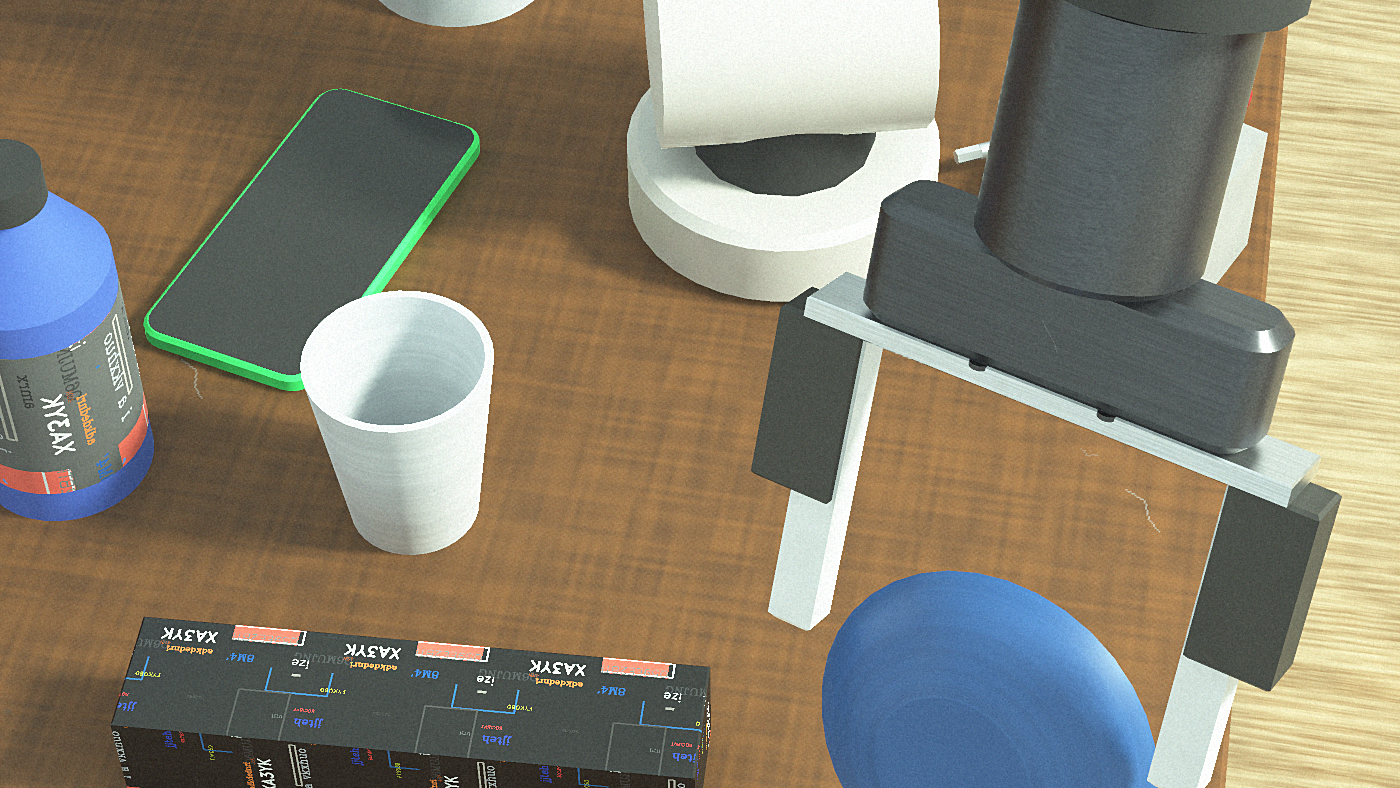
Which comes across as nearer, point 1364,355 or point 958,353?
point 958,353

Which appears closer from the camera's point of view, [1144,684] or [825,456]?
[825,456]

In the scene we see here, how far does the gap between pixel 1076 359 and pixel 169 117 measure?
0.596 metres

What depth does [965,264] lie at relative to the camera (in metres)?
0.689

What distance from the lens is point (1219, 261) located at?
110.8 centimetres

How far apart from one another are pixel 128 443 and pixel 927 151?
32.1 cm

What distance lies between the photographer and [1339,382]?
2.202m

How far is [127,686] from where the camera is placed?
3.107 feet

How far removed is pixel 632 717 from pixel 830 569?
0.198 meters

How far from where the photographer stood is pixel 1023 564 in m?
1.026

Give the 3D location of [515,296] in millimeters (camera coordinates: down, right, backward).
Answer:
(-37, -71, -1116)

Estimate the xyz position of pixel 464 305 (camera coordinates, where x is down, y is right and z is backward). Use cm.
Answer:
(-3.4, -9.0, -111.3)

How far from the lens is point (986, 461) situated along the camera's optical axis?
1.058 meters

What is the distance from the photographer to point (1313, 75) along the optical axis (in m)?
2.435

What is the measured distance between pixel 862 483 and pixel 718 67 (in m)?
0.158

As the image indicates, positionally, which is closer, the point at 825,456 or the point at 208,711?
the point at 825,456

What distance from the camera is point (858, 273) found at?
3.628 feet
